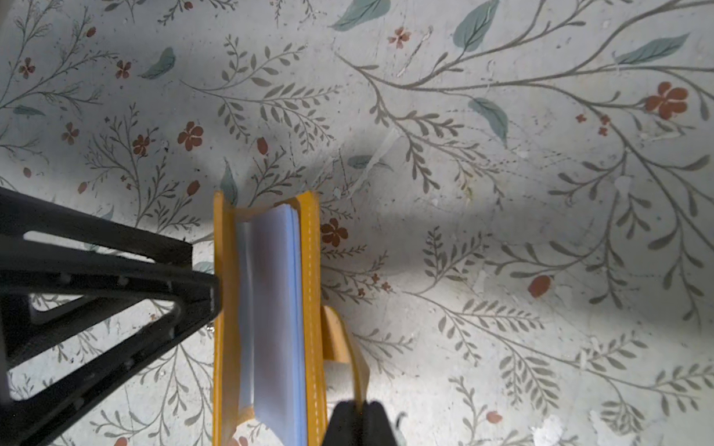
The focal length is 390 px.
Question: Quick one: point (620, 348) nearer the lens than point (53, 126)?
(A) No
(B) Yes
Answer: (B)

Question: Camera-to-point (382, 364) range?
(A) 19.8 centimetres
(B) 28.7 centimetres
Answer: (A)

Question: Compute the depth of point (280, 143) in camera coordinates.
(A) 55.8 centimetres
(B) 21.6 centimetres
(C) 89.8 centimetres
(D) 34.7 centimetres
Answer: (B)

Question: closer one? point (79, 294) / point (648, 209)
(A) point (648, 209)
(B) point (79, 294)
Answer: (B)

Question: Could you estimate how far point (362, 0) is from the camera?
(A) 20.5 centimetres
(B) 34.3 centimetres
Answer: (A)

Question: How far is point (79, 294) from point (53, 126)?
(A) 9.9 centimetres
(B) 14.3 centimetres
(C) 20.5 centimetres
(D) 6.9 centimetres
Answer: (C)

